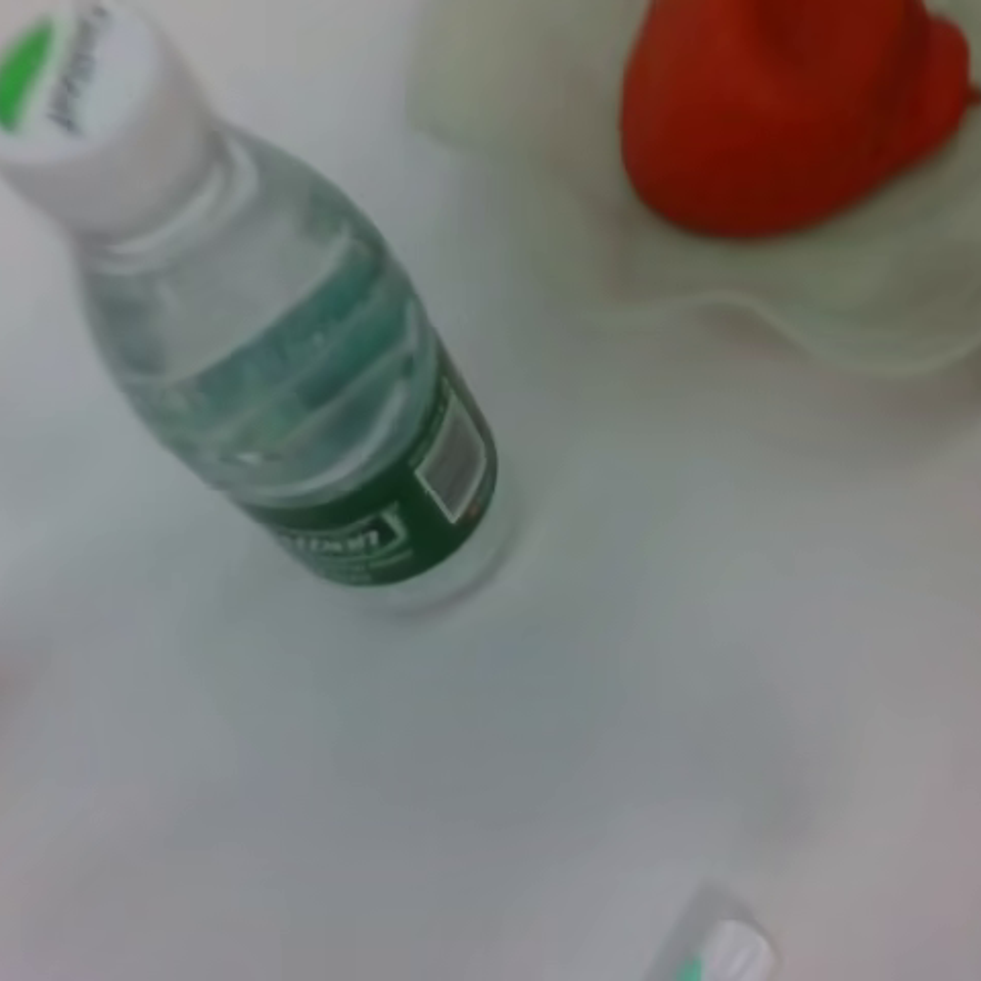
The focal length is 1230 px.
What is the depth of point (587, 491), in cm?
32.3
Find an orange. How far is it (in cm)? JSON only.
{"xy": [785, 103], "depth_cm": 29.5}
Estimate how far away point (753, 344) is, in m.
0.327
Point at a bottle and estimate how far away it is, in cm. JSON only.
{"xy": [285, 389], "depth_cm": 22.3}
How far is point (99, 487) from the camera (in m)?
0.366
